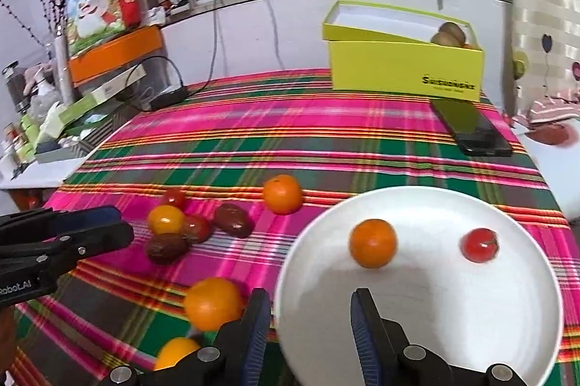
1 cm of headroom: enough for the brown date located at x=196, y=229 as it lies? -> no
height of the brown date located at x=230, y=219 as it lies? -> It's 2.0 cm tall.
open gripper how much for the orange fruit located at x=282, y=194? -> Maybe 3.5 cm.
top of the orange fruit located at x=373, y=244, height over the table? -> Its top is 3.4 cm up.
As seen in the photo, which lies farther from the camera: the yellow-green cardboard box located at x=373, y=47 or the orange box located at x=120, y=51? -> Farther: the orange box
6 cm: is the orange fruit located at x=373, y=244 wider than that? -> no
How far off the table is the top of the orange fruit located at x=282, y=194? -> It reaches 3.2 cm.
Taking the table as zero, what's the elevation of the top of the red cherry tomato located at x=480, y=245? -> It reaches 2.6 cm.
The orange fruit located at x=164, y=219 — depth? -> The depth is 25.3 cm.
